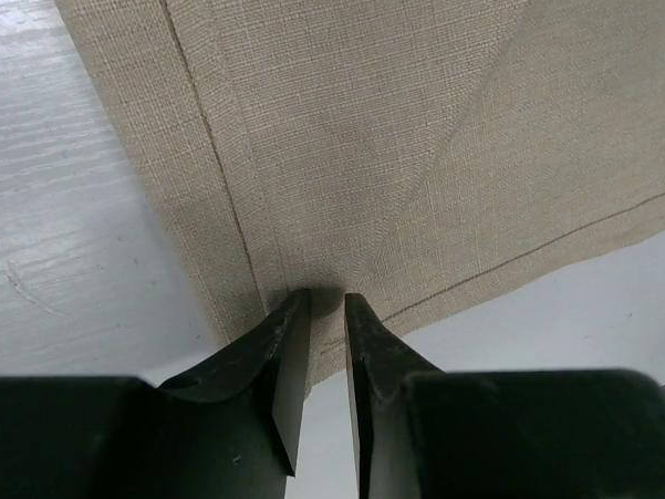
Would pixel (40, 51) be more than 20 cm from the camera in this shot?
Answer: Nope.
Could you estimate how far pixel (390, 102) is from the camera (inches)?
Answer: 5.4 in.
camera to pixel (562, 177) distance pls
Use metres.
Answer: 0.174 m.
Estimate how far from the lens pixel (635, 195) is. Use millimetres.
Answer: 192 mm.
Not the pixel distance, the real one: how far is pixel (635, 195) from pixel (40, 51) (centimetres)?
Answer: 22.7 cm.
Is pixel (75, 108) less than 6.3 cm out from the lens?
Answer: Nope.
